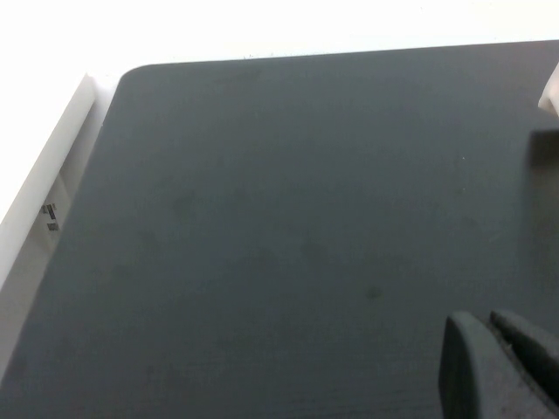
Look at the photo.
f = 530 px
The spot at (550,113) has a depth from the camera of 19 inches.
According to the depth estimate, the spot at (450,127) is 19 inches from the camera.
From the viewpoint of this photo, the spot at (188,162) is 17 inches away.
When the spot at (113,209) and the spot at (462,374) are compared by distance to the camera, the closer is the spot at (462,374).
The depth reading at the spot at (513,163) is 17 inches.
